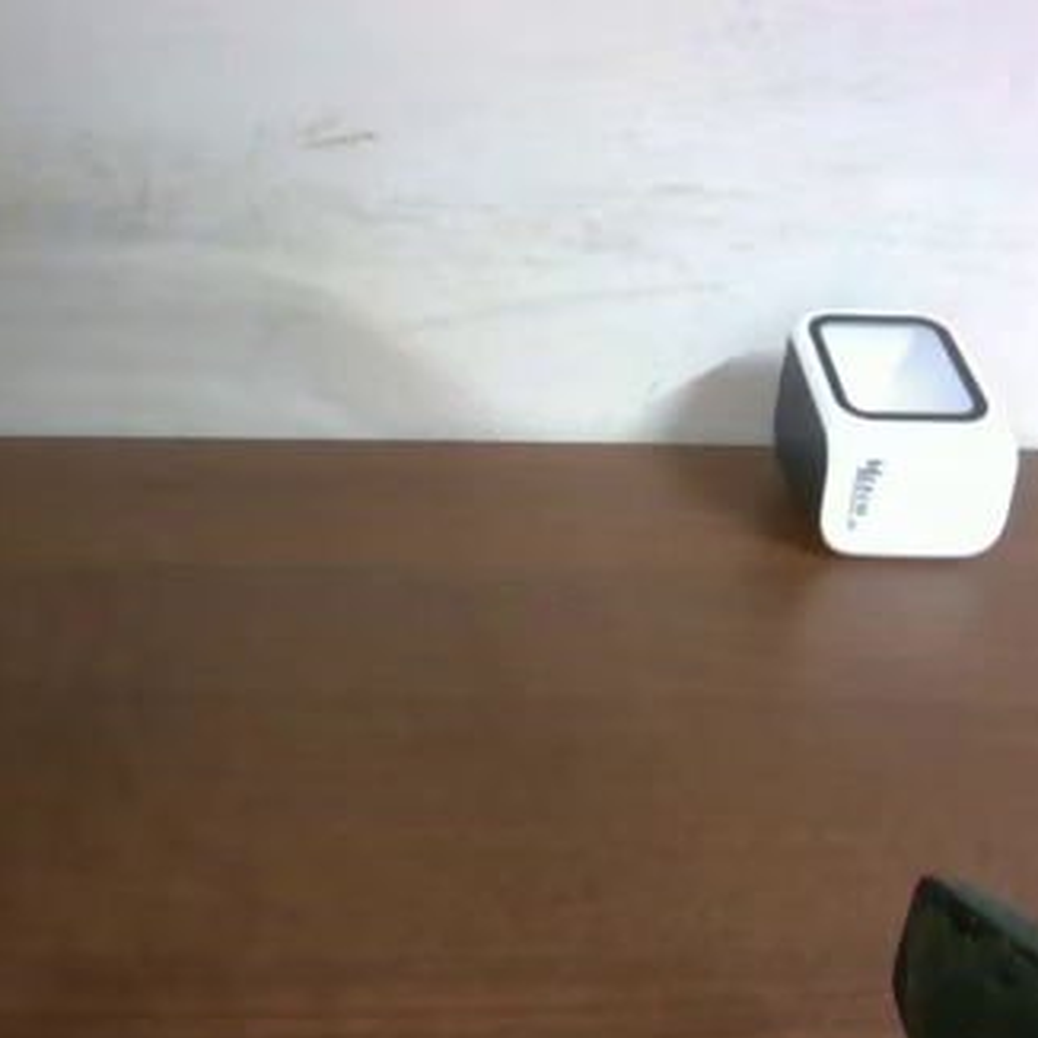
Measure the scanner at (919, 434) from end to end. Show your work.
True span ≈ 11.8 cm
Endpoints: (775, 434), (1014, 434)
Span in the image = 1014 - 775 = 239 px
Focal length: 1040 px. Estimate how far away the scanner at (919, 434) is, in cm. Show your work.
Distance from the camera = focal length × true span / span in the image = 1040 × 11.8 / 239 = 51.3 cm
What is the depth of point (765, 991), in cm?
29.1
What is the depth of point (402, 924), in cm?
31.1
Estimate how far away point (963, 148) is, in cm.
54.5
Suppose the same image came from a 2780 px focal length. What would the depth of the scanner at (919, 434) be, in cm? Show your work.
Distance from the camera = focal length × true span / span in the image = 2780 × 11.8 / 239 = 137.3 cm
